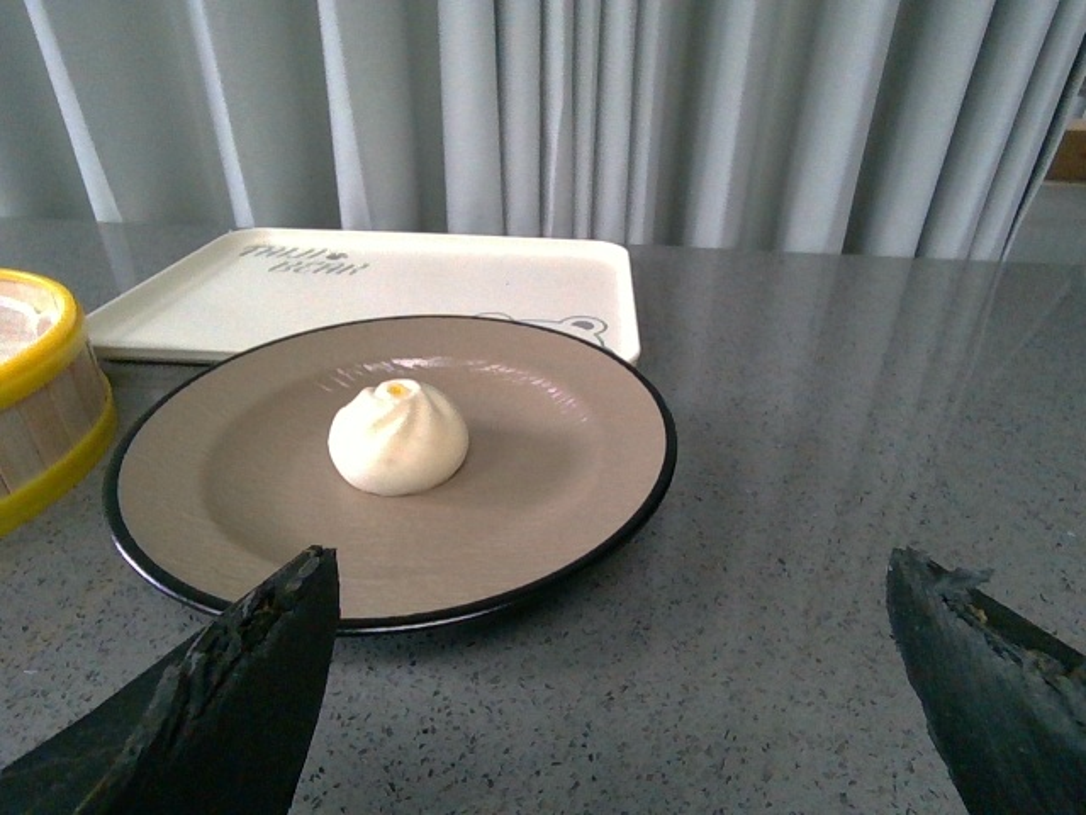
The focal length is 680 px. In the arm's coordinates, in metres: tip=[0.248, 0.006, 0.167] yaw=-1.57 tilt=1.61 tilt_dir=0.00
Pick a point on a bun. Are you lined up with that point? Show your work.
Bun: at (397, 437)
Going straight down, the gripper lands: below the image
Gap right in the image ≈ -0.067 m
Gap up in the image ≈ 0.155 m
Image right, in the arm's axes = (cos(yaw), sin(yaw)) = (cos(-1.57), sin(-1.57)) = (0.001, -1.000)
Image up, in the arm's axes = (-sin(yaw), cos(yaw)) = (1.000, 0.001)
Move = gap right × image right + gap up × image up = -0.067 × (0.001, -1.000) + 0.155 × (1.000, 0.001) = (0.155, 0.067) m
Target = tip + move = (0.248, 0.006) + (0.155, 0.067) = (0.403, 0.073) m
Length of the move = √(0.155² + 0.067²) = 0.169 m
Lined up (within 0.02 m)? 0.169 ≥ 0.02, so no
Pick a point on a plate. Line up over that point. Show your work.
Plate: at (559, 459)
Going straight down, the gripper lands: below the image
Gap right in the image ≈ -0.003 m
Gap up in the image ≈ 0.179 m
Image right, in the arm's axes = (cos(yaw), sin(yaw)) = (cos(-1.57), sin(-1.57)) = (0.001, -1.000)
Image up, in the arm's axes = (-sin(yaw), cos(yaw)) = (1.000, 0.001)
Move = gap right × image right + gap up × image up = -0.003 × (0.001, -1.000) + 0.179 × (1.000, 0.001) = (0.179, 0.003) m
Target = tip + move = (0.248, 0.006) + (0.179, 0.003) = (0.427, 0.009) m
Length of the move = √(0.179² + 0.003²) = 0.179 m
Lined up before moving (within 0.02 m)? 0.179 ≥ 0.02, so no
